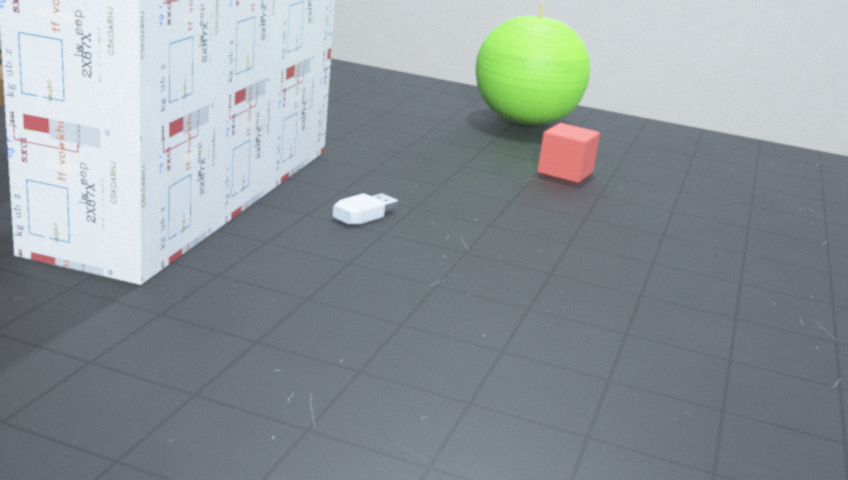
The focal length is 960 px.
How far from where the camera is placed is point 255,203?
48.9 cm

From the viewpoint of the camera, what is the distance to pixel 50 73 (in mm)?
368

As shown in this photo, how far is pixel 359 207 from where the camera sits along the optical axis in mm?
476

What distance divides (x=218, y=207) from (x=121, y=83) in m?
0.099

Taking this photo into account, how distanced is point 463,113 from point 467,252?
0.842 feet

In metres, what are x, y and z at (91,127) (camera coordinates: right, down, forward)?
(-0.129, -0.044, 0.371)

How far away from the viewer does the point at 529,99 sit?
64.9 cm

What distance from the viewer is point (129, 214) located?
0.381 m

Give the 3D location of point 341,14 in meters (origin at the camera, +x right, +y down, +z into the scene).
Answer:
(-0.265, -0.724, 3.079)

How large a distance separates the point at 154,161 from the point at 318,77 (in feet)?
0.586

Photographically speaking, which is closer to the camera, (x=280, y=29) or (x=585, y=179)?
(x=280, y=29)

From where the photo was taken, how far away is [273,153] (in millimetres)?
500

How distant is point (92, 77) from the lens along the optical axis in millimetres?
364

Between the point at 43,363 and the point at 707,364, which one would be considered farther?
the point at 707,364

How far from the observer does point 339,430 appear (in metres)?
0.312

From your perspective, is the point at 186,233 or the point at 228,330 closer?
the point at 228,330

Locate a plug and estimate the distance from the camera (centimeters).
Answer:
[363,208], 47.6 centimeters

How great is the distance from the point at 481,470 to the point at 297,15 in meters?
0.283
